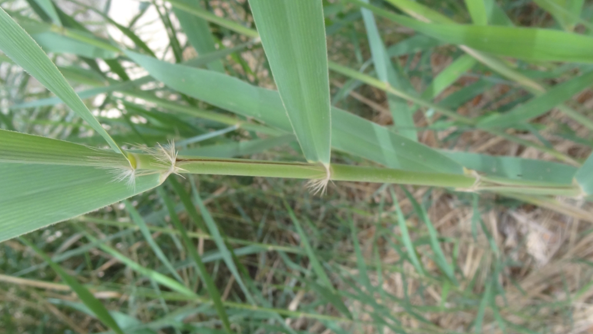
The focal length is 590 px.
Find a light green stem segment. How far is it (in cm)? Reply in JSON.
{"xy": [350, 174], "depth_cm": 19.6}
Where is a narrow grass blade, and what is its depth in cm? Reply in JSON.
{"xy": [275, 116], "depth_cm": 24.2}
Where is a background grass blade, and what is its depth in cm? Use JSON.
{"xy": [544, 100], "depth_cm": 29.4}
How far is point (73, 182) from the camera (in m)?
0.185
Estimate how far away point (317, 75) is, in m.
0.183
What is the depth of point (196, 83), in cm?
26.3
